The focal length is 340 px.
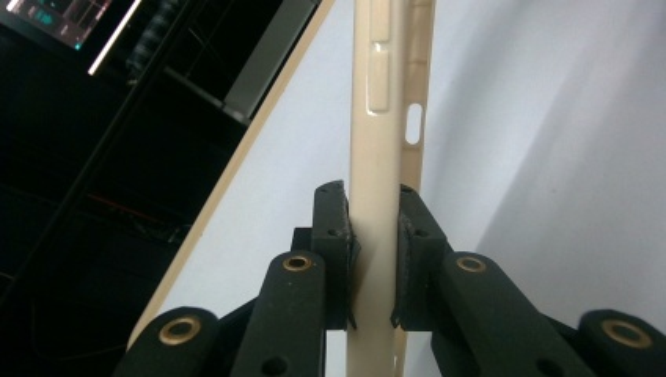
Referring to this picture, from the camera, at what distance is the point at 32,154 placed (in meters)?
1.195

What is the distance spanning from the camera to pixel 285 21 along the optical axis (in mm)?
1848

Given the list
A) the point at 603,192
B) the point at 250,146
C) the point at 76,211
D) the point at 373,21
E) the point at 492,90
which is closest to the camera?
the point at 373,21

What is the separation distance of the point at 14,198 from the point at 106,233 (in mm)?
264

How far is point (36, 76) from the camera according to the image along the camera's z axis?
3.779ft

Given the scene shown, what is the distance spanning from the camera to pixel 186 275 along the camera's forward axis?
39.2cm

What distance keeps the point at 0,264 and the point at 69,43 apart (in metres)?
0.825

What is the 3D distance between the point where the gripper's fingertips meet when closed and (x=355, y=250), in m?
0.031

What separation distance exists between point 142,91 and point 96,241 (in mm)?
550

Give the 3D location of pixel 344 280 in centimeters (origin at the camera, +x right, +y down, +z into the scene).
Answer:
(0.3, 2.1, 7.9)

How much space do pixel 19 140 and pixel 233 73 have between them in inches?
38.67

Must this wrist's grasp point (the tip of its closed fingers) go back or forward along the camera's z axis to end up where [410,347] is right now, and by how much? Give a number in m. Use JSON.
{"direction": "forward", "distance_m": 0.060}

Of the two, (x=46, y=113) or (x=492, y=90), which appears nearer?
(x=492, y=90)

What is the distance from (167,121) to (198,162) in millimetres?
208

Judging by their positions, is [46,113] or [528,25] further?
[46,113]

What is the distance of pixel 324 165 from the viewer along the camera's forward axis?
295 mm

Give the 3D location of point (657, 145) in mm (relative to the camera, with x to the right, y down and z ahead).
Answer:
(132, -18, 138)

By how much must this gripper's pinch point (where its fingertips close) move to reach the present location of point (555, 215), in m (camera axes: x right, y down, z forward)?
(0.091, 0.005, 0.040)

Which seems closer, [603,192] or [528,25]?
[603,192]

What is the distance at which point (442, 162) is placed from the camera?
21.0 cm

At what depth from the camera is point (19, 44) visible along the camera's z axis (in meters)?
1.114

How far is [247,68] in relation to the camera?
5.765ft

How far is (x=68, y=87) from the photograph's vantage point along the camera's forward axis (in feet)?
3.940

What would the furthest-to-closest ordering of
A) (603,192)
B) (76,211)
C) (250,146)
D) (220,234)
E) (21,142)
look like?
(21,142), (76,211), (250,146), (220,234), (603,192)

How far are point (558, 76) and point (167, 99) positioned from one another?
1676mm

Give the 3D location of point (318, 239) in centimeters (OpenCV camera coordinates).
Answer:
(-0.3, 1.2, 7.8)

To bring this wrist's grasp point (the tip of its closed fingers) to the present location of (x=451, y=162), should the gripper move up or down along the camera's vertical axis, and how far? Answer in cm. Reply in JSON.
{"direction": "up", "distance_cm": 2.3}
